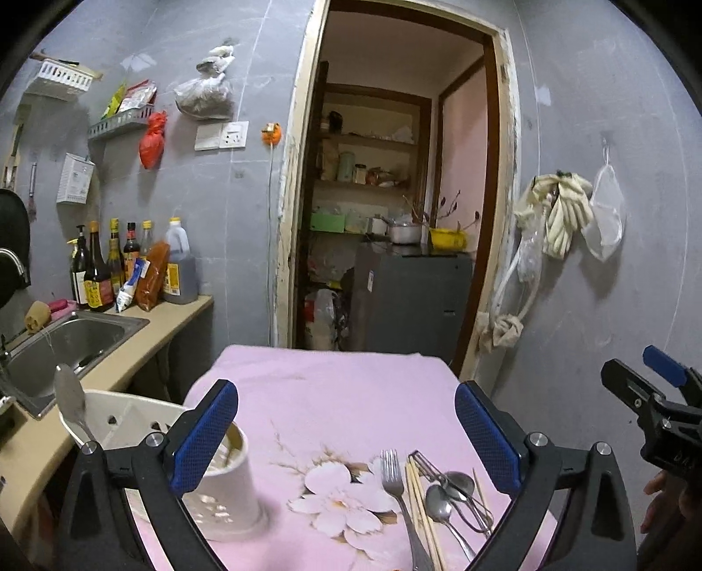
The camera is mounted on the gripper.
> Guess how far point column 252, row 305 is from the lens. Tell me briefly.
Close to 0.81 m.
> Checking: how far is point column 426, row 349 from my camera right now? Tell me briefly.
Looks like 1.33 m.
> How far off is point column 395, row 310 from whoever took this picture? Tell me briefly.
Point column 395, row 310 sits about 1.23 m away.
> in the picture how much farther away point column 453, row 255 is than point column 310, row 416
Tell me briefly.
It's 0.86 m deeper.
